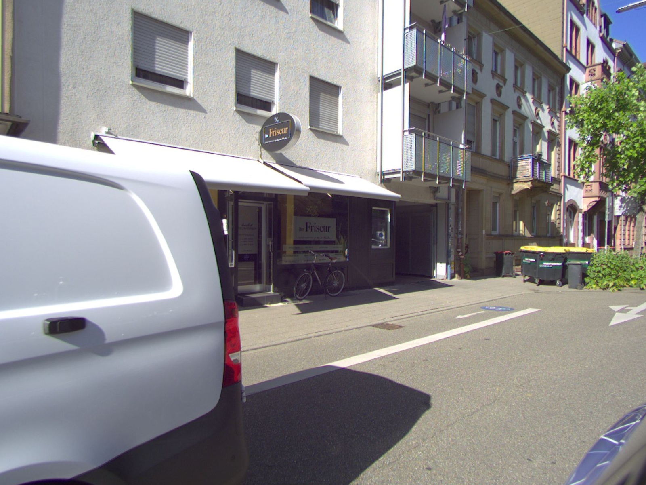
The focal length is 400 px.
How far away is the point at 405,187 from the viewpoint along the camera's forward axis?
43.7 feet

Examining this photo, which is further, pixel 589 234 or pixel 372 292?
pixel 589 234

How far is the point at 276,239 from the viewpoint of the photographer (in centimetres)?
958

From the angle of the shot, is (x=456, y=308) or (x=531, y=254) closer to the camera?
(x=456, y=308)

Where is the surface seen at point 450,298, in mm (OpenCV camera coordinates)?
(3425, 1433, 11117)

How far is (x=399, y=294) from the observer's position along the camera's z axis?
11049 millimetres

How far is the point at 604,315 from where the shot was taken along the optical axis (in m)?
8.83

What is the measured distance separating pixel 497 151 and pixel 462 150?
22.5 ft

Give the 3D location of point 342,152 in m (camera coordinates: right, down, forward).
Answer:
(0.54, -2.40, 11.16)

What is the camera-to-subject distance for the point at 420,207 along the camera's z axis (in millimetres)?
16204

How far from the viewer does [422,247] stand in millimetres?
15918

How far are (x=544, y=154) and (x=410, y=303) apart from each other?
505 inches

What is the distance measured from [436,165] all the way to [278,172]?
579 centimetres

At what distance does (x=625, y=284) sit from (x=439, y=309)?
8.93 meters

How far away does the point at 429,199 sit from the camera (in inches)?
591

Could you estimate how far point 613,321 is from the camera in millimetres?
8162

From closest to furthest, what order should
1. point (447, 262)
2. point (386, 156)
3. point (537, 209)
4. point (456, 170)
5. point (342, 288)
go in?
point (342, 288), point (386, 156), point (456, 170), point (447, 262), point (537, 209)

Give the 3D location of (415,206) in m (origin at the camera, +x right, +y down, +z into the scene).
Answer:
(3.68, -1.38, 16.37)

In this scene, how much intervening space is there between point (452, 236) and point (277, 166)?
340 inches

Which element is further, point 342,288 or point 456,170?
point 456,170

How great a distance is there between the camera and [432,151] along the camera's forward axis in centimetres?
1180

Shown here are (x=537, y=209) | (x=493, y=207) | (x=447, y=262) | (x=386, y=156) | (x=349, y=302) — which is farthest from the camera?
(x=537, y=209)

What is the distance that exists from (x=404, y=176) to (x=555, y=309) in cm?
483
